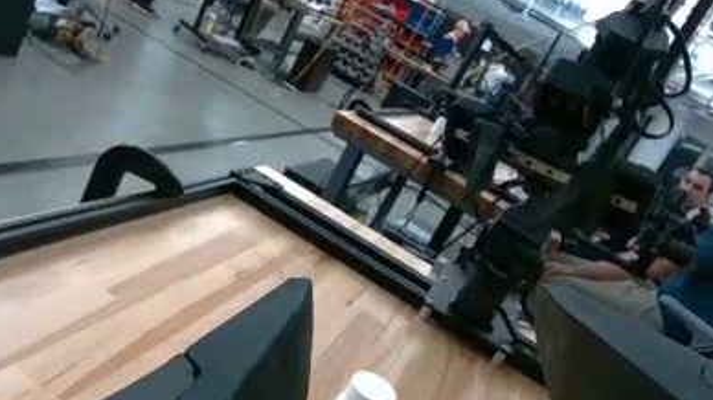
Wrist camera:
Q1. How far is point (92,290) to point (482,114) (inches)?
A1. 14.5 in

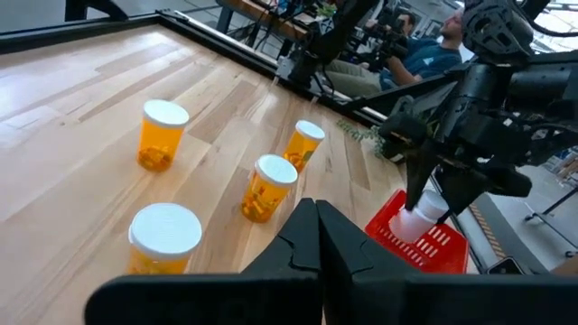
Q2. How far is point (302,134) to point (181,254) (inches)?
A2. 10.4 in

